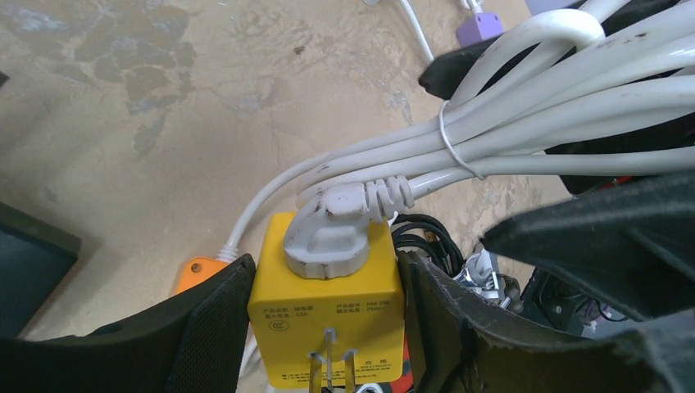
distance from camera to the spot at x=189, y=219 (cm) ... 24.5
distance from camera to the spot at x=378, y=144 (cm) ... 12.3
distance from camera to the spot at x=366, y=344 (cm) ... 13.7
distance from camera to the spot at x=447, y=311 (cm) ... 9.2
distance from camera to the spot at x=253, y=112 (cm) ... 28.0
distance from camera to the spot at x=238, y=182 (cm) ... 26.6
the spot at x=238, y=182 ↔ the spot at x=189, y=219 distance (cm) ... 4.3
